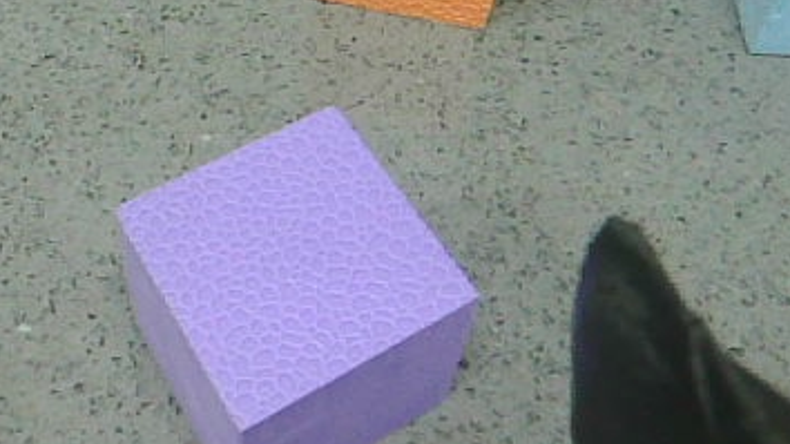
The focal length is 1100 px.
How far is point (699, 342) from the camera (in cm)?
9.2
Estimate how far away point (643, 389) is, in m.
0.098
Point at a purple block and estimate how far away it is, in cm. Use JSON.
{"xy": [304, 309], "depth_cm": 23.4}
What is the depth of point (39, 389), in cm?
28.4
